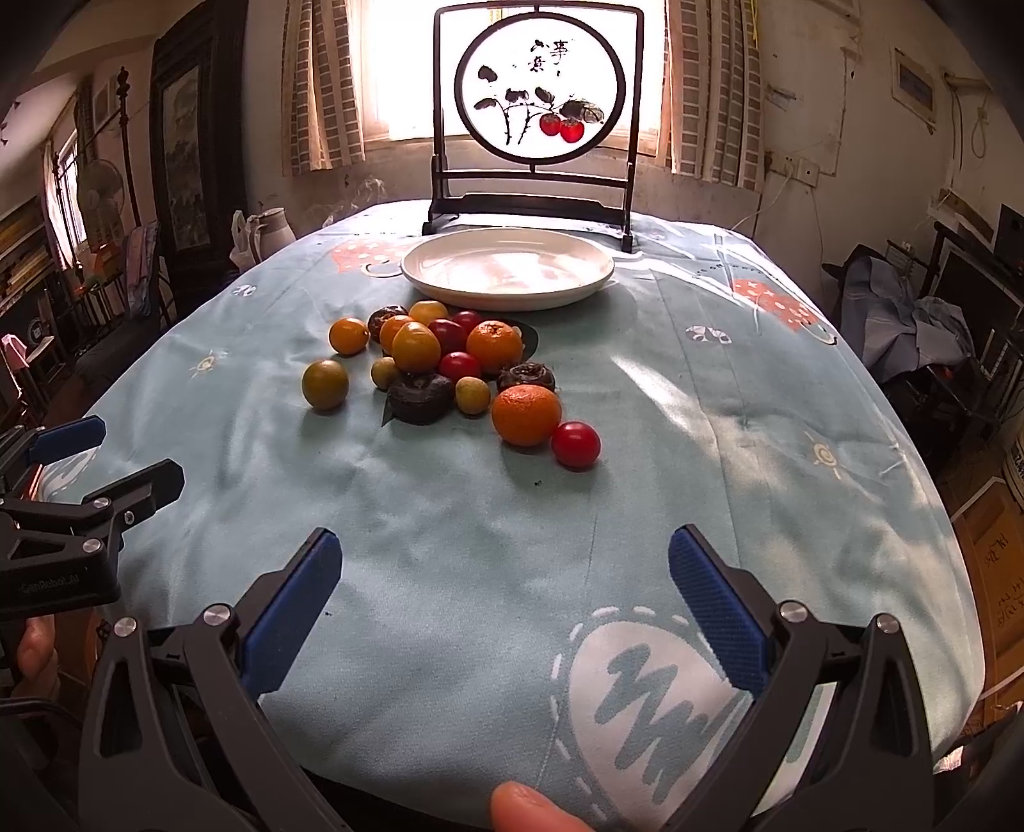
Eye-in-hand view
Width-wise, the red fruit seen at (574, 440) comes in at 3 cm.
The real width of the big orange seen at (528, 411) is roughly 4 cm.
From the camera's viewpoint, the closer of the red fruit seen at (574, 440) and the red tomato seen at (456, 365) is the red fruit.
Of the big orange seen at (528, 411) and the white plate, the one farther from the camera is the white plate.
